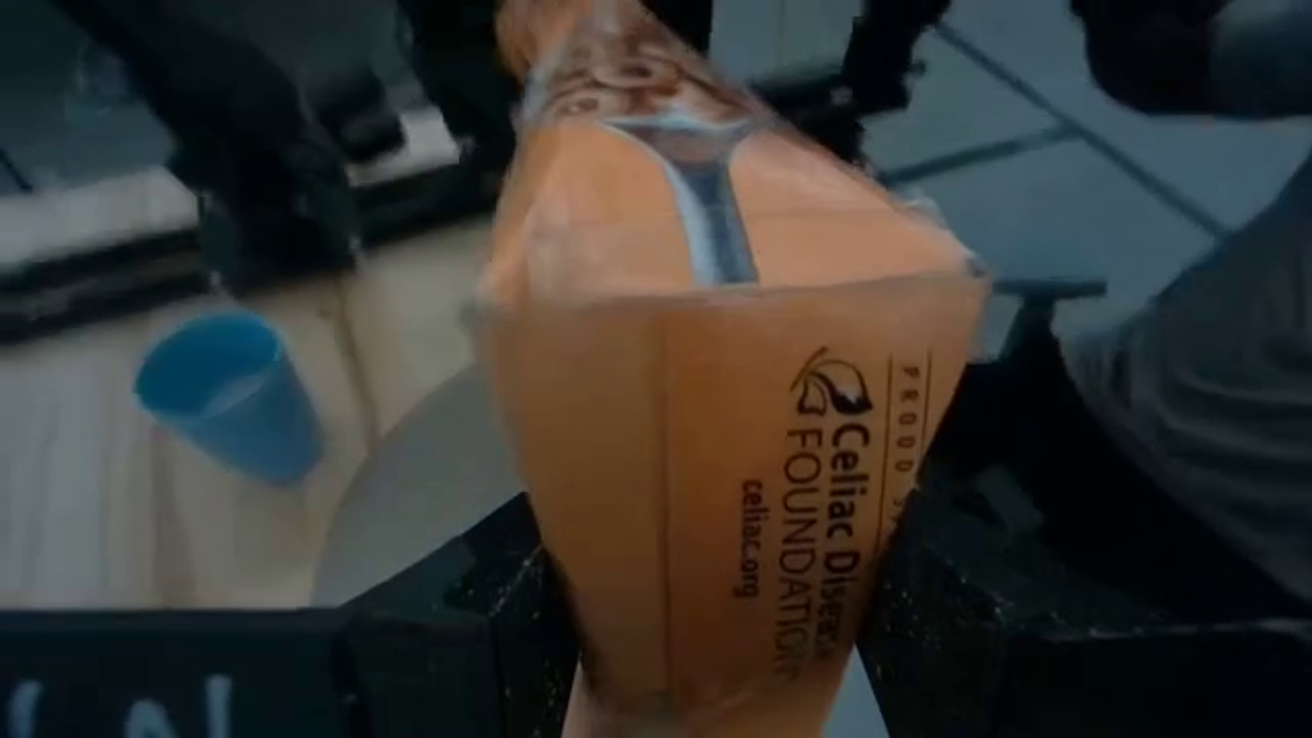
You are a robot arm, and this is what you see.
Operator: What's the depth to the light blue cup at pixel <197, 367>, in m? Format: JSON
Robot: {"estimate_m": 0.402}
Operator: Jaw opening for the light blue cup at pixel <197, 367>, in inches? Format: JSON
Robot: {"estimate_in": 2.9}
